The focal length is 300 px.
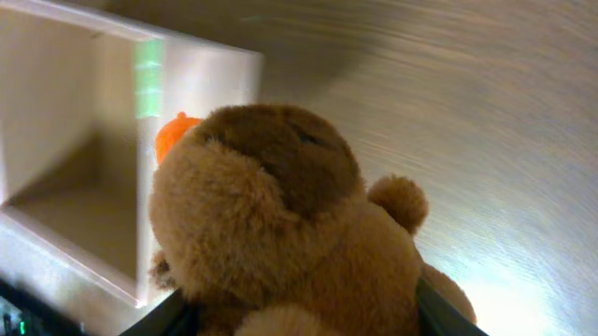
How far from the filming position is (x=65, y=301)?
1.549 ft

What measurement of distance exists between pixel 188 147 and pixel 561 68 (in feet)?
0.709

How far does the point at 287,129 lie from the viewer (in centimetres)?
7.5

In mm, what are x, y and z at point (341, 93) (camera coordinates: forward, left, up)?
(230, -34, 55)

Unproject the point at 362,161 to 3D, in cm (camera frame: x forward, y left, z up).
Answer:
(23.6, -5.1, 0.5)

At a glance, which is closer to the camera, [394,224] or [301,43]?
[394,224]

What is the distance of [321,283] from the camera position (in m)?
0.067

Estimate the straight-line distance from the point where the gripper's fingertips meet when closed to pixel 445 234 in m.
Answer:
0.172

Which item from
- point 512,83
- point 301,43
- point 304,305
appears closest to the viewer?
point 304,305

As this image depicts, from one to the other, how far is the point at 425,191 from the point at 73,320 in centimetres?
56.5

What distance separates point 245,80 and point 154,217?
20.2 centimetres

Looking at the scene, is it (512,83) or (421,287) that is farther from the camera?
(512,83)

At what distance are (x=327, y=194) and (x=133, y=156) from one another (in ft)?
1.048

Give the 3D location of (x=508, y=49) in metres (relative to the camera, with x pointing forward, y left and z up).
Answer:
(0.184, -0.131, 0.072)

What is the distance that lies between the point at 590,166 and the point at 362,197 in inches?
7.57

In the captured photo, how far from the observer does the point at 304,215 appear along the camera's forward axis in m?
0.069

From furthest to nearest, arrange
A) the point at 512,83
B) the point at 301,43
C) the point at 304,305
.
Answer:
the point at 301,43 → the point at 512,83 → the point at 304,305

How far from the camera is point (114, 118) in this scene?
0.328 metres

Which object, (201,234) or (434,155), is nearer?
(201,234)

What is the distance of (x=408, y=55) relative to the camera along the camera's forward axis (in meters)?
0.206

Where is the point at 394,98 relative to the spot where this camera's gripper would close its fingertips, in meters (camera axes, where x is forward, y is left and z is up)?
(0.121, -0.071, 0.084)

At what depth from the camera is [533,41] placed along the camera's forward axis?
0.588 feet

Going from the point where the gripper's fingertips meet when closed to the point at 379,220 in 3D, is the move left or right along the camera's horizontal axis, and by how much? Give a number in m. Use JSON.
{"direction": "right", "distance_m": 0.021}

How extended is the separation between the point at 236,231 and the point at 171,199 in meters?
0.019

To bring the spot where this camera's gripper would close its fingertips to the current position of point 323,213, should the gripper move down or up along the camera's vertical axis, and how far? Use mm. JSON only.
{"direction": "up", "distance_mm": 24}

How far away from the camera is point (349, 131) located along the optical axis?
23.4 cm

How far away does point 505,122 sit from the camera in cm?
19.4
